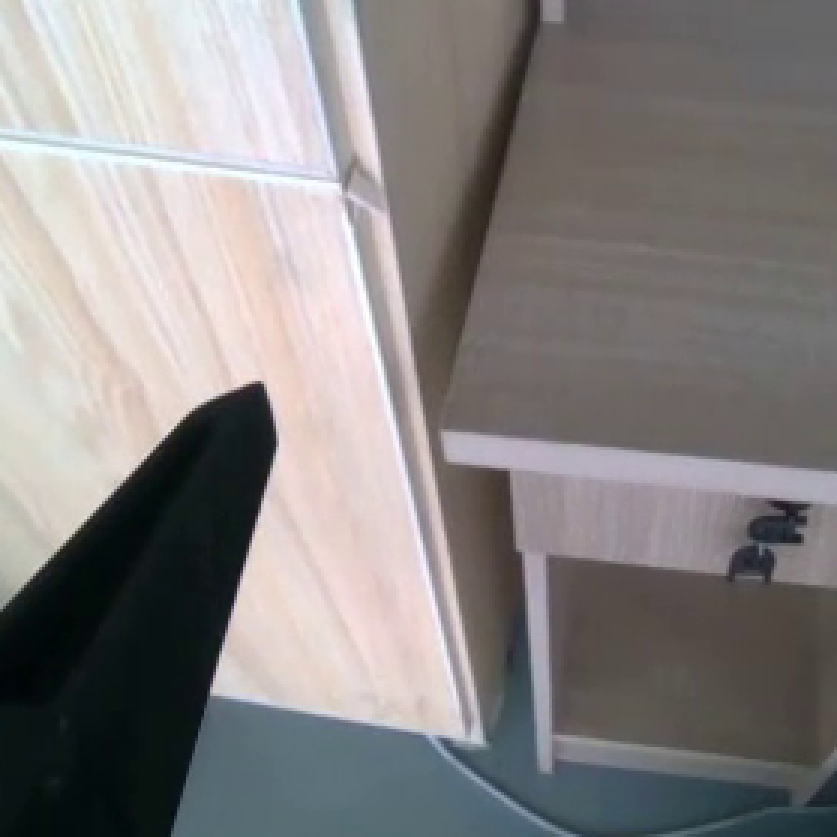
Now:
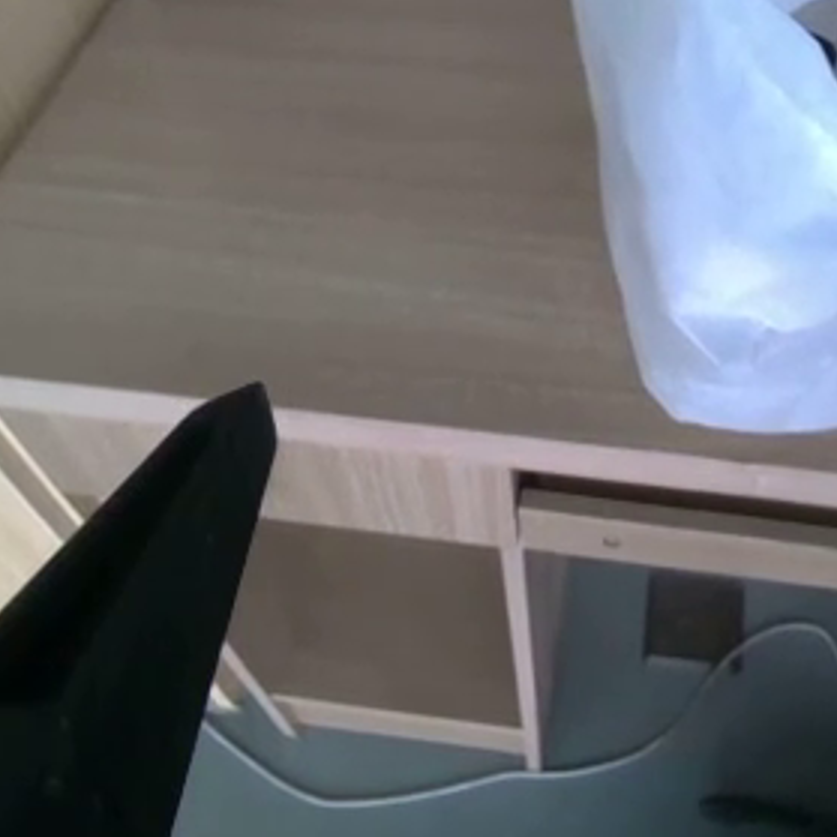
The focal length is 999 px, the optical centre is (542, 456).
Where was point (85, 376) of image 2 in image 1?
[675, 445]
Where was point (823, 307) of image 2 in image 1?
out of view
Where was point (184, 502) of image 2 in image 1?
on the gripper
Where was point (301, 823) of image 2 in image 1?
out of view
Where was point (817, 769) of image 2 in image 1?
out of view
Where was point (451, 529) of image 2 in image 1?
out of view
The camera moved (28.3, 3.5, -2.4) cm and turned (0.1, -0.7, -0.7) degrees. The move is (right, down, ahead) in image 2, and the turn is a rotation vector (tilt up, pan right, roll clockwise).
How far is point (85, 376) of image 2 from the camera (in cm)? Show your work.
In image 1: (675, 445)
Lens distortion: small
Without the rotation = (675, 445) rotated by (-0.1, 0.7, 0.7) degrees = (688, 448)
Disparity in x = 688 - 85 = 603 px
Pixels from centre = 688 - 542 = 146 px
Depth = (focal length * move right - pixels from centre * move ahead) / disparity = (999 * 28.3 - 146 * (-2.4)) / 603 = (28271.7 - (-350.4)) / 603 = 28622.1 / 603 = 47.5 cm
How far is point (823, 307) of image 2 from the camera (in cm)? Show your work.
In image 1: out of view, so can't triangulate
Depth by eye: about 37.7 cm
